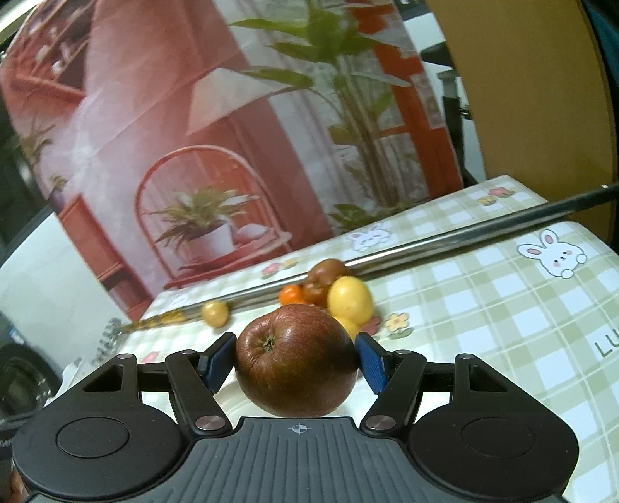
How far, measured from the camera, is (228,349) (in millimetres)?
121

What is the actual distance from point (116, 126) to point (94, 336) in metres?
1.14

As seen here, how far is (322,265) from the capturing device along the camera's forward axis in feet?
1.26

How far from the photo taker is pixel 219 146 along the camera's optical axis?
0.67 metres

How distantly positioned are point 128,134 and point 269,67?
0.43m

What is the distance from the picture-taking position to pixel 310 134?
2.131 feet

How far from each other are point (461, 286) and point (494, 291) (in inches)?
1.73

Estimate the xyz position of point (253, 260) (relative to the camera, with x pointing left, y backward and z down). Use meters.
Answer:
(0.131, -0.851, -0.032)

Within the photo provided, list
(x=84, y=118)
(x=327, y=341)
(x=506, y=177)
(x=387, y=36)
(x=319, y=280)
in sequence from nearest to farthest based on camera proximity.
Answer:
(x=327, y=341) < (x=319, y=280) < (x=506, y=177) < (x=387, y=36) < (x=84, y=118)

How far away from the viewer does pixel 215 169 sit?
0.70 meters

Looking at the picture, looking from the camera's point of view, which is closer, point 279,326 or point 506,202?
point 279,326

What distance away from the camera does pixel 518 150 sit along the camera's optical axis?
399 mm

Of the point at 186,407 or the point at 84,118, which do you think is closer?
the point at 186,407

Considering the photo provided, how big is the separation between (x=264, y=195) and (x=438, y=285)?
1.747ft

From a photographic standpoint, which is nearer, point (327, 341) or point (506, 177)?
point (327, 341)

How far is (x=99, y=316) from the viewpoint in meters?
1.26

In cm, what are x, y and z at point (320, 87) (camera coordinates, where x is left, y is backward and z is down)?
(-5.5, -58.3, -43.3)

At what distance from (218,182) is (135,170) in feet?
0.86

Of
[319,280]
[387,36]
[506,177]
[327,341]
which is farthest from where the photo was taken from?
[387,36]

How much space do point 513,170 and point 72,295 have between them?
71.10 inches

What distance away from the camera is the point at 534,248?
28.7 cm

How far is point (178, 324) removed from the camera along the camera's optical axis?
1.825 feet

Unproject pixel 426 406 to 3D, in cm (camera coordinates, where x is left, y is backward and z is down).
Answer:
(-10.5, -20.2, 11.0)
